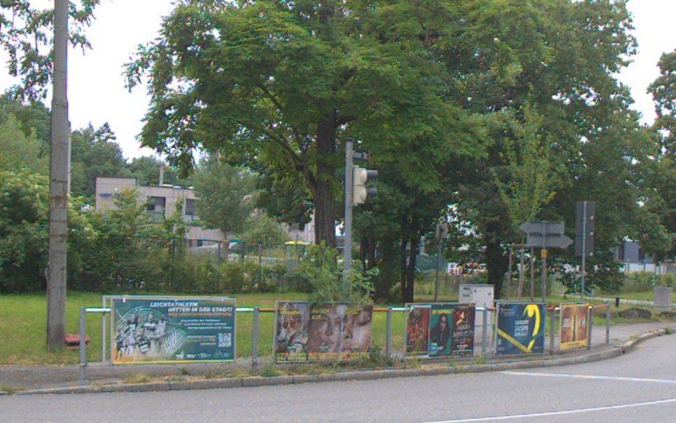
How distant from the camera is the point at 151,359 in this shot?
16980 millimetres

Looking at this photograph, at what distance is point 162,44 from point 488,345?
28.0ft

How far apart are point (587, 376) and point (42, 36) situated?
1159cm

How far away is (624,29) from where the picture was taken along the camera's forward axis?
44.4 meters

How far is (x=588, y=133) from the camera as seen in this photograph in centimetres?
4763

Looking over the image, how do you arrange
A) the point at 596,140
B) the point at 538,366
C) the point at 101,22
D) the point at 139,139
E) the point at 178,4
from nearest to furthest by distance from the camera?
the point at 101,22, the point at 538,366, the point at 178,4, the point at 139,139, the point at 596,140

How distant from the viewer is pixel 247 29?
22.9 metres

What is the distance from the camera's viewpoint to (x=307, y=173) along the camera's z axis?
2484cm

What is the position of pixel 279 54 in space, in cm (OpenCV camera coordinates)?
(-109, -279, 2228)

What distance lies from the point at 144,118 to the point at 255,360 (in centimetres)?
842

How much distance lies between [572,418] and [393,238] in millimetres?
30541

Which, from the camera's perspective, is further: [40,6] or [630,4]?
[630,4]

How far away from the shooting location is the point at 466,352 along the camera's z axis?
20622 mm

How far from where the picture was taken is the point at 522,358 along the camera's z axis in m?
21.7

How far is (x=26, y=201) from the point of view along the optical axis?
36.7m

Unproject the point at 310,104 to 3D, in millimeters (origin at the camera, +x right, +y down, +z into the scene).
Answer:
(-573, -2121, 24770)

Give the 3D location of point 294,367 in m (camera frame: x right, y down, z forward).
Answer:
(-0.66, 2.24, 17.80)

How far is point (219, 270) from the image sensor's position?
45232 millimetres

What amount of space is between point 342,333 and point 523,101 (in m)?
24.5

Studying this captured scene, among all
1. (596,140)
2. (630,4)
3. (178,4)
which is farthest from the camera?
(596,140)

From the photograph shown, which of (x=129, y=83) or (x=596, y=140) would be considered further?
(x=596, y=140)

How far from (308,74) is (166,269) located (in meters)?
21.8

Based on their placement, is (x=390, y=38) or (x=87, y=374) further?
(x=390, y=38)
